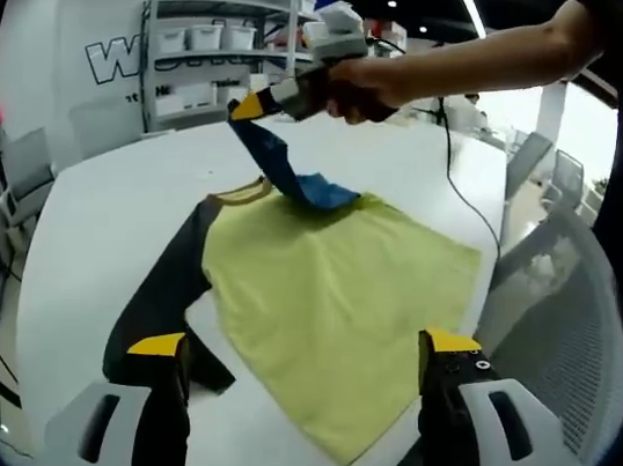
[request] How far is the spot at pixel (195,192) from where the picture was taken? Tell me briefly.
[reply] 45.1 centimeters.
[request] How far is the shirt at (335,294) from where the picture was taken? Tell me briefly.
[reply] 27.5 centimeters.
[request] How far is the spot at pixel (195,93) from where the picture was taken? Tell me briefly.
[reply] 187.1 centimeters.
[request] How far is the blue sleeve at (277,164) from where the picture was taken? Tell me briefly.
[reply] 32.1 centimeters.
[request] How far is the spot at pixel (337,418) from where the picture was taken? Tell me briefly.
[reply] 16.2 centimeters.
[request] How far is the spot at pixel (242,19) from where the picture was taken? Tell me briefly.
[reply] 203.3 centimeters.
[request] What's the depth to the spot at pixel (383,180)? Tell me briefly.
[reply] 56.5 centimeters from the camera.
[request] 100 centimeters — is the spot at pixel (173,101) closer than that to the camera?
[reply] no
